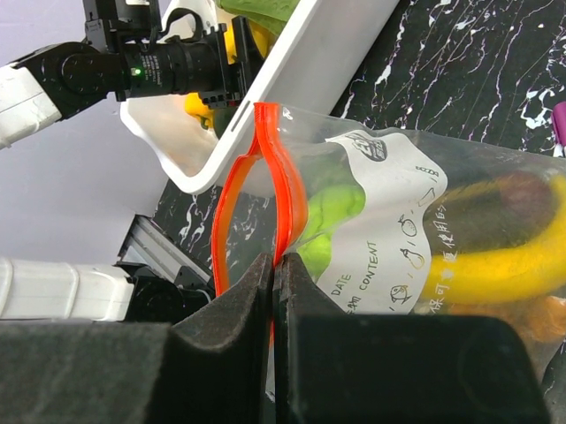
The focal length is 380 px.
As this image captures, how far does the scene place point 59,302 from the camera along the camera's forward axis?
41.2 cm

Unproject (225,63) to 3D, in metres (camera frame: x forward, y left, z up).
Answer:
(0.449, 0.066, 0.173)

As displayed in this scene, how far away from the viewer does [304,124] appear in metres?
0.18

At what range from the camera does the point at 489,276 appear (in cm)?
20.1

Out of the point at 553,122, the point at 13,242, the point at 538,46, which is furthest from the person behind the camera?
the point at 13,242

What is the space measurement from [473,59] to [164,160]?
1.239 feet

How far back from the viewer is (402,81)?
457 millimetres

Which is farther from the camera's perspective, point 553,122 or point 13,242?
point 13,242

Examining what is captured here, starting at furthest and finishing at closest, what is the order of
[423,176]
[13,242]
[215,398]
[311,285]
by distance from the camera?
1. [13,242]
2. [423,176]
3. [311,285]
4. [215,398]

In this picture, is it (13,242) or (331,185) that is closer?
(331,185)

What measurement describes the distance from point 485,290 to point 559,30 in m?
0.31

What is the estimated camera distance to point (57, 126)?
643 mm

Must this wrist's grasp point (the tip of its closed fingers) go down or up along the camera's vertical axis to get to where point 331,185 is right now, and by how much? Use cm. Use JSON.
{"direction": "up", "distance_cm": 3.0}

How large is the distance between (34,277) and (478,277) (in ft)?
1.33

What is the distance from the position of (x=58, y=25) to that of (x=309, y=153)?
61.7 cm

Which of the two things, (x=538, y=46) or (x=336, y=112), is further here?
(x=336, y=112)

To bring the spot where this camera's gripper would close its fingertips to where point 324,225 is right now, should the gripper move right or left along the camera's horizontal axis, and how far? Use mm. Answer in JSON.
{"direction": "right", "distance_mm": 19}

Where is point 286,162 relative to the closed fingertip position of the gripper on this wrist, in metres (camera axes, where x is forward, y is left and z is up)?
(0.003, -0.004, 0.038)

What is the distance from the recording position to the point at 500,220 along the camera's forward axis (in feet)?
0.71

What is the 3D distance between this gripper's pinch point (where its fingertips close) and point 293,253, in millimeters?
15

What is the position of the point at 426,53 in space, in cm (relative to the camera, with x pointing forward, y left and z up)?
(44.5, -16.9, 18.7)

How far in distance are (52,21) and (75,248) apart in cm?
38.9

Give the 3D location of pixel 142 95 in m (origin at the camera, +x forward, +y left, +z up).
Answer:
(0.422, 0.152, 0.126)

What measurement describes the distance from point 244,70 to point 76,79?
177 mm

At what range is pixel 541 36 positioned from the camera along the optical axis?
1.195 ft

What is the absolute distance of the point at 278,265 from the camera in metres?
0.13

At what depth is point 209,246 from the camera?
621 millimetres
